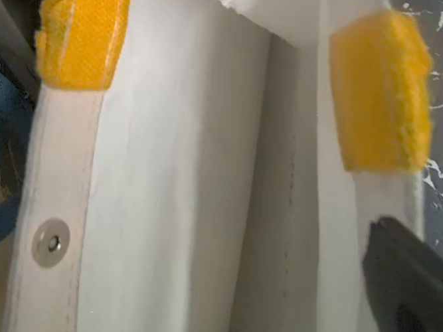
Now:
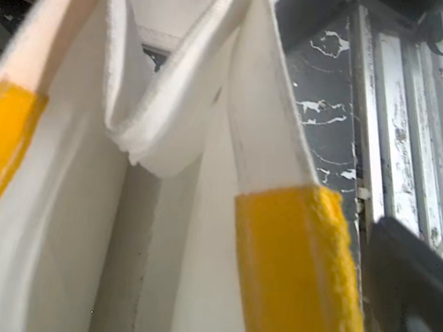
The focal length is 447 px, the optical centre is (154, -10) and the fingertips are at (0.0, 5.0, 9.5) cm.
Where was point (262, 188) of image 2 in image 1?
[346, 23]
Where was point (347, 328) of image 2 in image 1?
[408, 129]
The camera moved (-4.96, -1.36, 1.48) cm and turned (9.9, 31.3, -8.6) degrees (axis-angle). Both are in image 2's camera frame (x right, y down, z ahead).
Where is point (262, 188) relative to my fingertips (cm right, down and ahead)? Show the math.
Same point in image 1: (346, 23)
Lens distortion: small
Without the rotation = (346, 23) rotated by (-9.9, -31.3, 8.6) degrees = (80, 108)
Shift in x = 80 - 262 = -182 px
Pixels from centre = 80 - 154 = -74 px
Depth = (focal length × move right - pixels from centre × move ahead) / shift = (447 × (-4.96) - (-74) × 1.48) / (-182) = (-2217.12 - (-109.52)) / (-182) = -2107.6 / (-182) = 11.6 cm
Right of the camera ≈ 2.8 cm
Down from the camera ≈ 4.8 cm
From the fingertips = (right, down, depth) - fingertips = (2.8, 4.8, 11.6) - (0.0, 5.0, 9.5) = (2.8, -0.2, 2.1) cm
Would the fingertips close on that exact spot? no
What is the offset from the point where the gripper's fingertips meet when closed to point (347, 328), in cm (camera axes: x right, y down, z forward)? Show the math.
Same point in image 1: (408, 129)
Lens distortion: small
Without the rotation = (408, 129) rotated by (-9.9, -31.3, 8.6) degrees = (121, 214)
Shift in x = 121 - 347 = -226 px
Pixels from centre = 121 - 154 = -33 px
Depth = (focal length × move right - pixels from centre × move ahead) / shift = (447 × (-4.96) - (-33) × 1.48) / (-226) = (-2217.12 - (-48.84)) / (-226) = -2168.28 / (-226) = 9.6 cm
Right of the camera ≈ 4.2 cm
Down from the camera ≈ 6.8 cm
From the fingertips = (right, down, depth) - fingertips = (4.2, 6.8, 9.6) - (0.0, 5.0, 9.5) = (4.2, 1.8, 0.1) cm
Would the fingertips close on that exact spot? maybe
